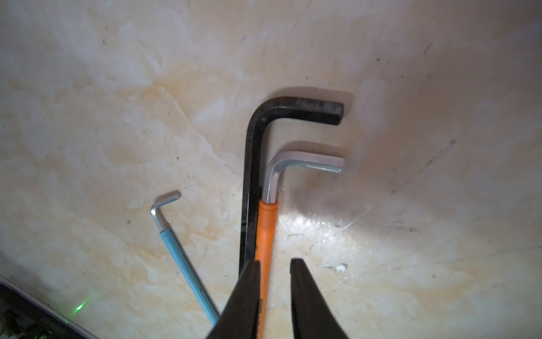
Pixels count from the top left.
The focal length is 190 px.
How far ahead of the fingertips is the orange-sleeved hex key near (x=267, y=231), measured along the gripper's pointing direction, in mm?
27mm
